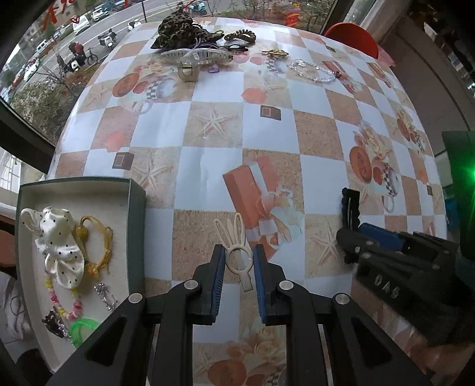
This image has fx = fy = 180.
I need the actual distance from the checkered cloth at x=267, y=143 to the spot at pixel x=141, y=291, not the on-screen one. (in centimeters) 19.6 centimeters
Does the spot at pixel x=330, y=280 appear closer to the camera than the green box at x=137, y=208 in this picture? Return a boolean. False
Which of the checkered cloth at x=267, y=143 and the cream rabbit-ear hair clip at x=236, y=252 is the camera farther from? It would be the checkered cloth.
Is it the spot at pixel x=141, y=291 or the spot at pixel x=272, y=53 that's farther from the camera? That would be the spot at pixel x=272, y=53.
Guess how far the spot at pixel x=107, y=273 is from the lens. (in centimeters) It's roughly 13.8 centimeters from the lens.
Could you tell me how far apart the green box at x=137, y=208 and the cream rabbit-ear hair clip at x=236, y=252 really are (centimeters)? Estimated: 9.7 centimeters.
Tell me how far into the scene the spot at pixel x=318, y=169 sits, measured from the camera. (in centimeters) I'd estimate 19.0 centimeters.
